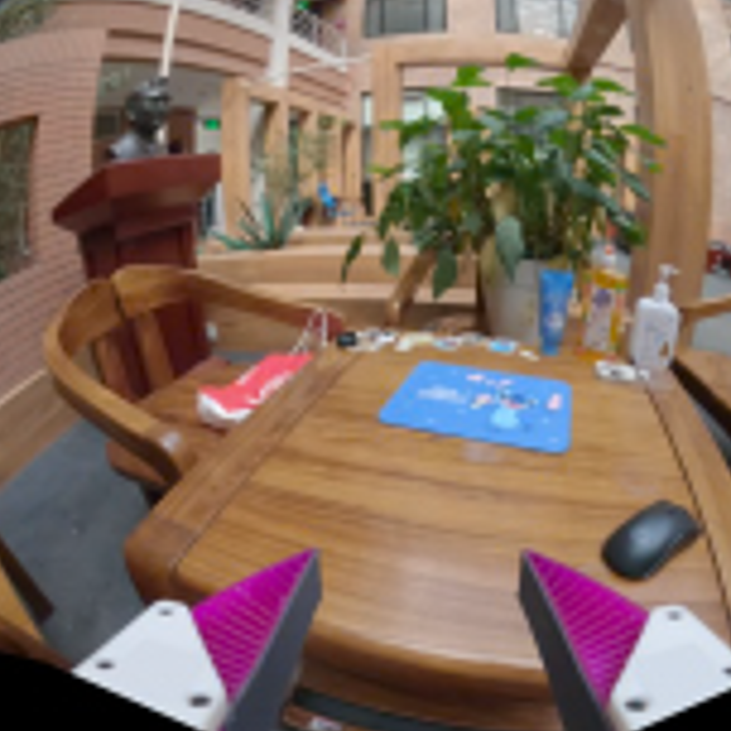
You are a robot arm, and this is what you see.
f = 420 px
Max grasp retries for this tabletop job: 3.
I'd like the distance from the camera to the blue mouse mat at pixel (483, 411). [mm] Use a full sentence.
The estimated depth of the blue mouse mat at pixel (483, 411) from the camera is 572 mm.

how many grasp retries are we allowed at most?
3 retries

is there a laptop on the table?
No, no laptop there.

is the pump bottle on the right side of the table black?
No, the pump bottle is white.

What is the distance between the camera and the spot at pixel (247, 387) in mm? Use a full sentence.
As far as I can tell, the spot at pixel (247, 387) is 990 mm from the camera.

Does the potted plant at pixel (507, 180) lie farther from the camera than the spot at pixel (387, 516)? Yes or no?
yes

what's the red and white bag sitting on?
It's on the seat of the wooden chair to the left of the table.

